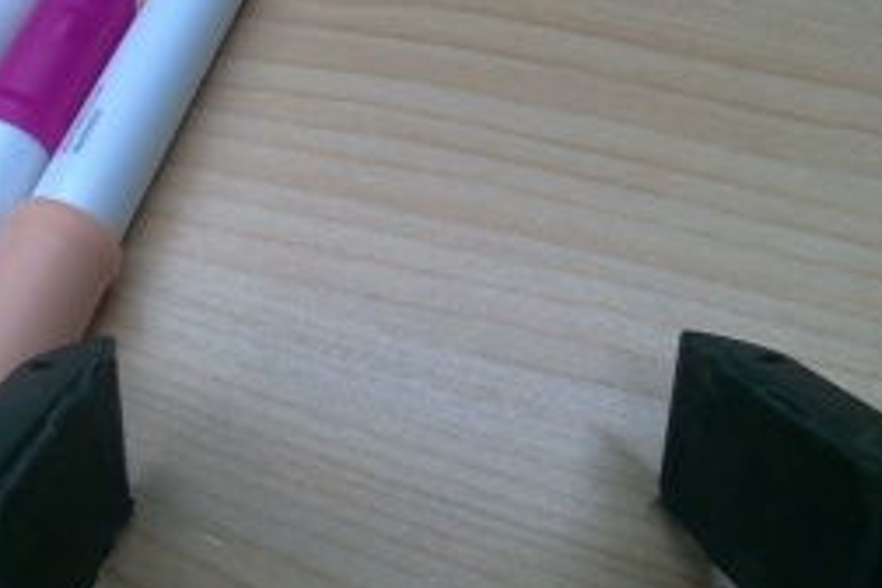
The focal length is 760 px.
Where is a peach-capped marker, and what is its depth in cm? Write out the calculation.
Pixel: (50, 264)
Edge pixels: (33, 194), (118, 244)
Size in the image = √((118 - 33)² + (244 - 194)²) = 99 px
Physical size ≈ 1.5 cm
Depth = focal length · physical size / size in the image = 760 · 1.5 / 99 = 11.5 cm
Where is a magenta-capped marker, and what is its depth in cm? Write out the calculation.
Pixel: (57, 57)
Edge pixels: (25, 26), (97, 75)
Size in the image = √((97 - 25)² + (75 - 26)²) = 87 px
Physical size ≈ 1.5 cm
Depth = focal length · physical size / size in the image = 760 · 1.5 / 87 = 13.1 cm
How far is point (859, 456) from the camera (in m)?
0.06
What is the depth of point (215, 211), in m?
0.13
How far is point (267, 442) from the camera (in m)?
0.11
